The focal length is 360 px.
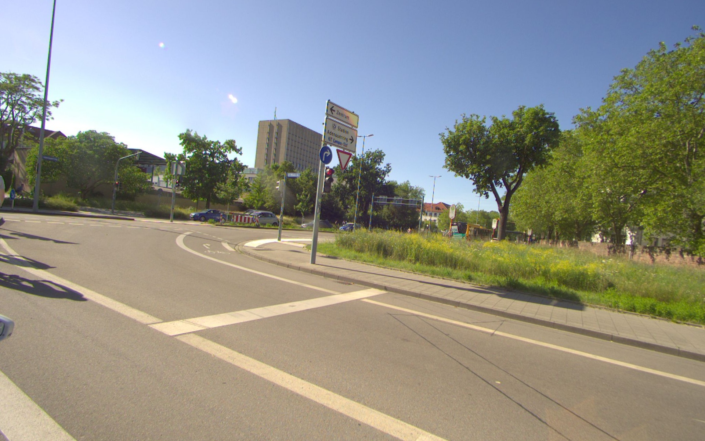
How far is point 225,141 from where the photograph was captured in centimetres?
5446

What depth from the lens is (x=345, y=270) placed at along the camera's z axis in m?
11.6

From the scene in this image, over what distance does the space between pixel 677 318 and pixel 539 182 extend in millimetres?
48482

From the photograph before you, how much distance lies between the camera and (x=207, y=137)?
51.0 metres

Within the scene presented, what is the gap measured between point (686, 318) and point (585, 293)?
2271 millimetres

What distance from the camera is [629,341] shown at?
697 centimetres

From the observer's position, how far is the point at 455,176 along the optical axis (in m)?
28.5

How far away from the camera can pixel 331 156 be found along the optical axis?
40.1 ft

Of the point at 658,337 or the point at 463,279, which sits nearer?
the point at 658,337

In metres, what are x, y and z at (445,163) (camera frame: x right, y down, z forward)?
(6.64, -4.66, 26.39)

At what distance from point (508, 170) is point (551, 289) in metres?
15.7

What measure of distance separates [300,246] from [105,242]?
26.0 feet

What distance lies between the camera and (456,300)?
8863 mm

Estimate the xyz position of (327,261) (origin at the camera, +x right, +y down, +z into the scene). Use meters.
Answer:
(-0.96, 1.10, 13.16)

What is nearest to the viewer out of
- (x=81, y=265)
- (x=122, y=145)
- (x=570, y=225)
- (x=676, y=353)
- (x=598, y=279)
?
(x=676, y=353)

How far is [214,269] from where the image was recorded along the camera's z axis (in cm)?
964

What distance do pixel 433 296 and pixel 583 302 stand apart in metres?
4.37

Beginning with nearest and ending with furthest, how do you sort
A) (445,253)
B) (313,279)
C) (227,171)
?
1. (313,279)
2. (445,253)
3. (227,171)

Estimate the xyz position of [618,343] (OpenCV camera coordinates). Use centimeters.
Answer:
(510, 209, 700)

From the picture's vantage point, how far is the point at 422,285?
404 inches

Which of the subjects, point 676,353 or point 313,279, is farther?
point 313,279

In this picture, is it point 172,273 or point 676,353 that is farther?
point 172,273

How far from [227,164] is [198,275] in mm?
50305
